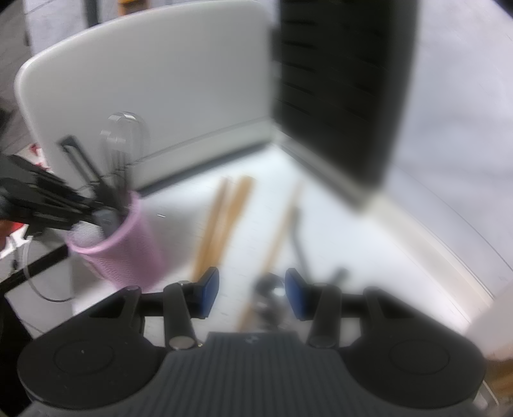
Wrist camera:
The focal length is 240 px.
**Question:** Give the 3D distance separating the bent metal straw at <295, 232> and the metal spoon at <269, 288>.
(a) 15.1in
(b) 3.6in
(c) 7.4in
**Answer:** b

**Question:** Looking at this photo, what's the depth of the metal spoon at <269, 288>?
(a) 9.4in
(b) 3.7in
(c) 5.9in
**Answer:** a

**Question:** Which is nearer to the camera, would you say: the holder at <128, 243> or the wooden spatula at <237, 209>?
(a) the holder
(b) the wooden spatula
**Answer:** a

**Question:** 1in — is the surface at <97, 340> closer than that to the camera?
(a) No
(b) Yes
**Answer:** a

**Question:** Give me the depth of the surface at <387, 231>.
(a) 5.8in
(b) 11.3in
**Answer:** b

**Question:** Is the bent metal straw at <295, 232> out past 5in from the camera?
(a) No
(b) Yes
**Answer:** b

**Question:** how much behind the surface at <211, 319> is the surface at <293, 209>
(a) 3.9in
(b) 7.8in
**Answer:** a

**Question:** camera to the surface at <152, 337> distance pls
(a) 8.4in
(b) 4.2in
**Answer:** a

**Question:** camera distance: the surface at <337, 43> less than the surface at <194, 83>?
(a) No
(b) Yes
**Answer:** b

